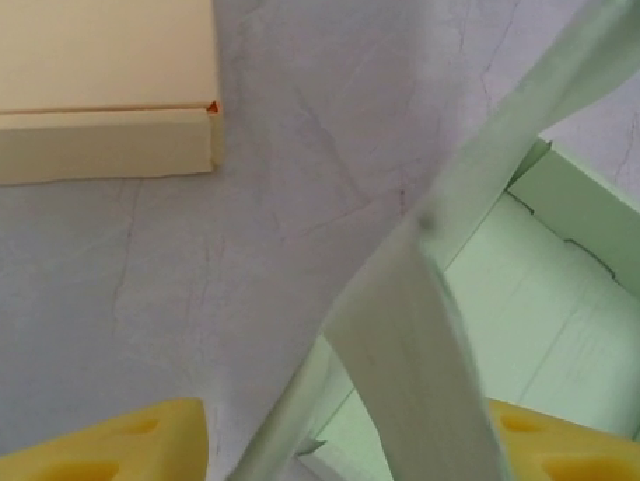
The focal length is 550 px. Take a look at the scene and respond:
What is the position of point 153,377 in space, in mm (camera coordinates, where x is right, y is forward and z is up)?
(-60, 199, -49)

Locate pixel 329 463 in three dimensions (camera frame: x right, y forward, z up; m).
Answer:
(0.003, 0.165, -0.066)

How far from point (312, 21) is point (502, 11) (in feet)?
0.351

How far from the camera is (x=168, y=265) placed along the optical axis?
21.4 centimetres

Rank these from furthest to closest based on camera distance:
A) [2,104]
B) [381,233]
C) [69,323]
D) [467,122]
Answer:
[467,122]
[381,233]
[69,323]
[2,104]

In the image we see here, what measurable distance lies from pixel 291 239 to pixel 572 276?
12.5 cm

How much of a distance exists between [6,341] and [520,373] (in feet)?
0.638

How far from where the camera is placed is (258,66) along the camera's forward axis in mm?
254

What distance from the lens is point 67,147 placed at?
195 mm

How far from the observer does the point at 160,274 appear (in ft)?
0.697

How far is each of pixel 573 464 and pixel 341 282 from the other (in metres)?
0.155

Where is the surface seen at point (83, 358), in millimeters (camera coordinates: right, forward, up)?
(-84, 197, -42)

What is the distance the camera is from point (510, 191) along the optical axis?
247 millimetres

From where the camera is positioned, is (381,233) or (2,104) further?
(381,233)

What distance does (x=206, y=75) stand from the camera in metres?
0.196

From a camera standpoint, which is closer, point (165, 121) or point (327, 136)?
point (165, 121)

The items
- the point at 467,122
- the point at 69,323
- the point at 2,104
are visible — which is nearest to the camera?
the point at 2,104

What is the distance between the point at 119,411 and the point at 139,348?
2.2 centimetres

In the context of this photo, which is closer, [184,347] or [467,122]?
[184,347]

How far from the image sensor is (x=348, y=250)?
0.752 ft

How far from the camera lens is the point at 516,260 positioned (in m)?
0.241

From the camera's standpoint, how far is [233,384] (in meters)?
0.203

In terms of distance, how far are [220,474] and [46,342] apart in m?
0.077
